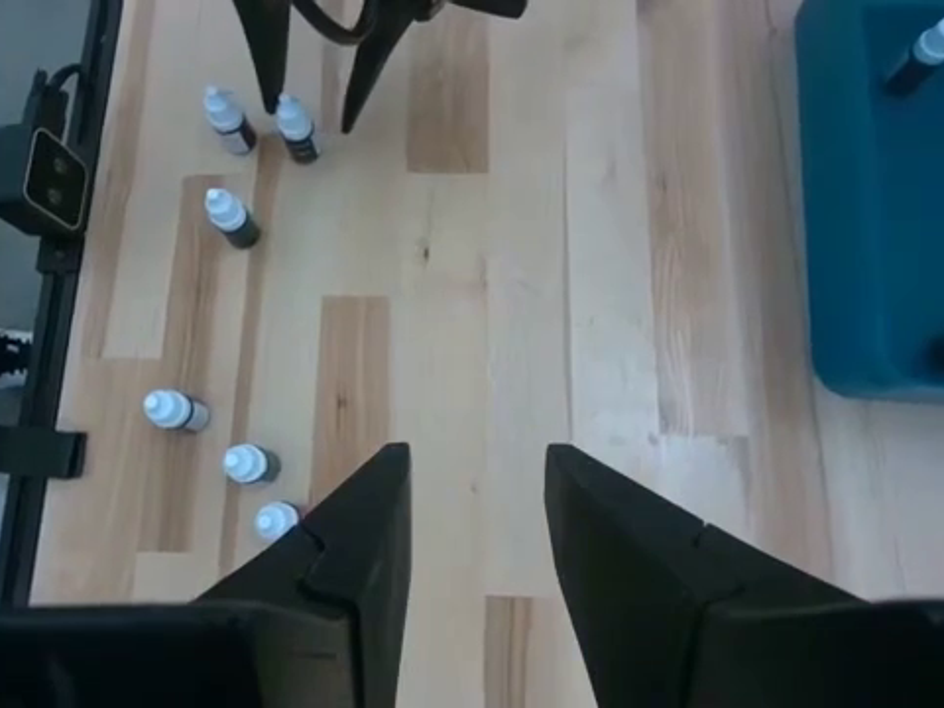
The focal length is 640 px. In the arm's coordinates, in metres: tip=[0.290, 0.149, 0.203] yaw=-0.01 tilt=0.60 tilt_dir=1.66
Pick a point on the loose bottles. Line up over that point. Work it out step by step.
Loose bottles: at (174, 412)
Where the gripper would land: (467, 496)
Error right in the image ≈ -0.140 m
Error up in the image ≈ 0.039 m
Image right, in the arm's axes = (cos(yaw), sin(yaw)) = (cos(-0.01), sin(-0.01)) = (1.000, -0.010)
Image up, in the arm's axes = (-sin(yaw), cos(yaw)) = (0.010, 1.000)
Move = error right × image right + error up × image up = -0.140 × (1.000, -0.010) + 0.039 × (0.010, 1.000) = (-0.140, 0.040) m
Target = tip + move = (0.290, 0.149) + (-0.140, 0.040) = (0.150, 0.189) m
Length of the move = √((-0.140)² + 0.040²) = 0.146 m
Already lined up (within 0.02 m)? 0.146 ≥ 0.02, so no
